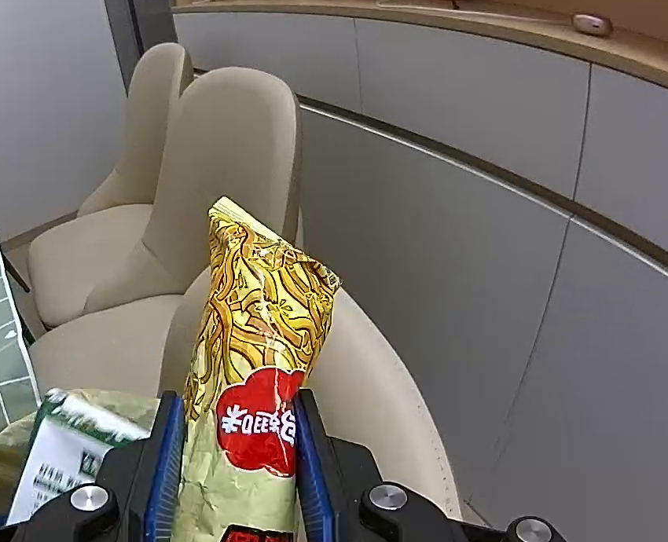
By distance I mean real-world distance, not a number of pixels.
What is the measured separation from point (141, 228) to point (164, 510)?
1220mm

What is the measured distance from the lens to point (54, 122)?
1.933m

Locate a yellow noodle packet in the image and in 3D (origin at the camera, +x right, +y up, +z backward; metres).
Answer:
(258, 386), at (-0.017, -0.026, -0.106)

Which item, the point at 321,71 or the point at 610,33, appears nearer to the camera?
the point at 610,33

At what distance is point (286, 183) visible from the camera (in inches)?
24.04

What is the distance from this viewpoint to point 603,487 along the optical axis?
2.138ft

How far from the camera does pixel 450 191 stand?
739 mm

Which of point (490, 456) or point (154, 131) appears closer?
point (490, 456)

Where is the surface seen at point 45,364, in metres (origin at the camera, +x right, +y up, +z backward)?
(-0.568, -0.187, -0.834)

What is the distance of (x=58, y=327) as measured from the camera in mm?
920

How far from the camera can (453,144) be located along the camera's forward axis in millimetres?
704

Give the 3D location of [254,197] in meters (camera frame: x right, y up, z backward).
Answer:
(-0.109, 0.102, -0.663)

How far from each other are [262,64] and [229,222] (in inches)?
39.89

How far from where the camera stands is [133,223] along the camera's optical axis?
1.217m

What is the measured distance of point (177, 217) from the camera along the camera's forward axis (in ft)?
2.891

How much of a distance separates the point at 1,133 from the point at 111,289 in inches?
58.22

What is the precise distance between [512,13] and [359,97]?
316 millimetres

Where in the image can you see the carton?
[69,448]

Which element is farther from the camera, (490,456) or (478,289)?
(490,456)
